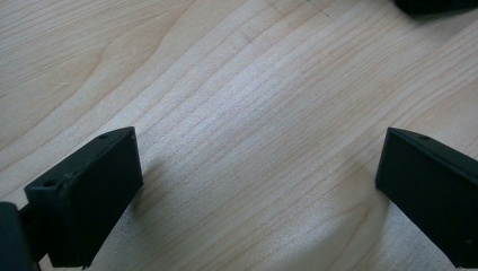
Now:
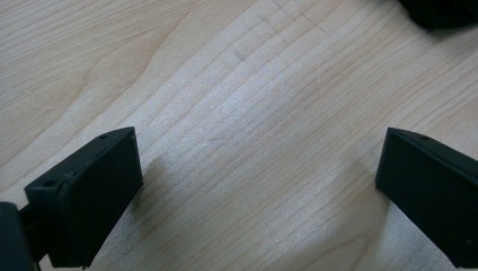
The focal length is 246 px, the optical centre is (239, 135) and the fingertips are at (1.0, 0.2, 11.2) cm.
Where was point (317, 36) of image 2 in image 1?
[322, 21]
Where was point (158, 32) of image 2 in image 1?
[169, 15]
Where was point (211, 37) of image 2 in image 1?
[220, 20]
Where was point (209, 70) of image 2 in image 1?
[217, 51]
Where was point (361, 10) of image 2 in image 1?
out of view
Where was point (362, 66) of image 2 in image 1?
[365, 49]
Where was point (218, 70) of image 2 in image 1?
[226, 51]
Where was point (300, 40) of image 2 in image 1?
[305, 24]
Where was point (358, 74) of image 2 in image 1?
[361, 57]
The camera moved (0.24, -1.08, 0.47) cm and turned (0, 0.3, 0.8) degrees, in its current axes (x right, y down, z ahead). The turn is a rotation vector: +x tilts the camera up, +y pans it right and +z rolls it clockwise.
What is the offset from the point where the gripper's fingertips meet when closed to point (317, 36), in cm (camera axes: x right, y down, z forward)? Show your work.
Same point in image 1: (322, 21)
Lens distortion: small
With the camera's turn undone = (322, 21) rotated by (0, -0.3, -0.8) degrees = (319, 20)
Shift in y = 20 - 36 = -16 px
Pixels from centre = 20 - 135 = -115 px
Depth = (focal length · move down - pixels from centre · move ahead) / shift = (246 · (-1.08) - (-115) · 0.47) / (-16) = (-265.68 - (-54.05)) / (-16) = -211.63 / (-16) = 13.2 cm
Right of the camera = (x - centre x) · depth / focal length = (317 - 239) · 13.2 / 246 = 4.2 cm
Down from the camera = (y - centre y) · depth / focal length = (36 - 135) · 13.2 / 246 = -5.3 cm
Offset = (right, down, depth) - fingertips = (4.2, -5.3, 13.2) - (1.0, 0.2, 11.2) = (3.2, -5.5, 2.0) cm
If I closed now, would that point be between the fingertips? no
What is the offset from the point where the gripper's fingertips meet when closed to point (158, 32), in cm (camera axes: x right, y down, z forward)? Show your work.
Same point in image 1: (169, 15)
Lens distortion: small
With the camera's turn undone = (169, 15) rotated by (0, -0.3, -0.8) degrees = (166, 16)
Shift in y = 16 - 32 = -16 px
Pixels from centre = 16 - 135 = -119 px
Depth = (focal length · move down - pixels from centre · move ahead) / shift = (246 · (-1.08) - (-119) · 0.47) / (-16) = (-265.68 - (-55.93)) / (-16) = -209.75 / (-16) = 13.1 cm
Right of the camera = (x - centre x) · depth / focal length = (158 - 239) · 13.1 / 246 = -4.3 cm
Down from the camera = (y - centre y) · depth / focal length = (32 - 135) · 13.1 / 246 = -5.5 cm
Offset = (right, down, depth) - fingertips = (-4.3, -5.5, 13.1) - (1.0, 0.2, 11.2) = (-5.3, -5.7, 1.9) cm
If I closed now, would that point be between the fingertips? no
